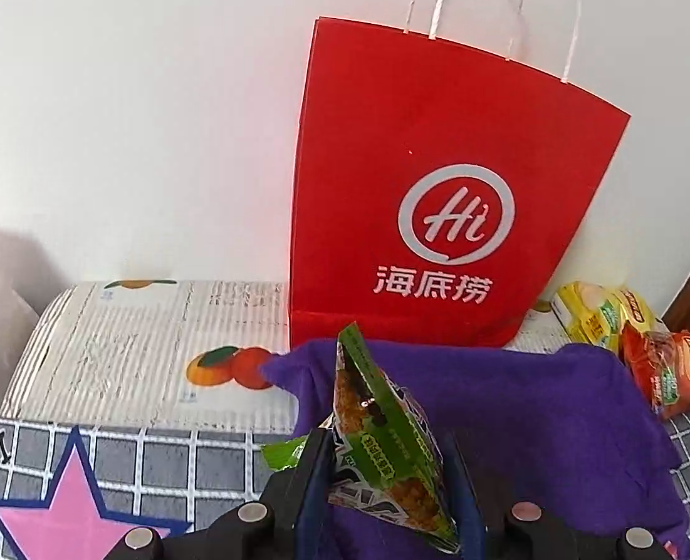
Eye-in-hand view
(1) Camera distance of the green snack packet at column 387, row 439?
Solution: ~9.6 cm
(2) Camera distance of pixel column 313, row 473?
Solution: ~8.5 cm
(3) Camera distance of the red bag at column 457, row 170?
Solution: ~23.6 cm
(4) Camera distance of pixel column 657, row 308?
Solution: ~54.1 cm
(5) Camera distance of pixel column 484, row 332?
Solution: ~34.2 cm
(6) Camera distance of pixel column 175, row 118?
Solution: ~30.3 cm
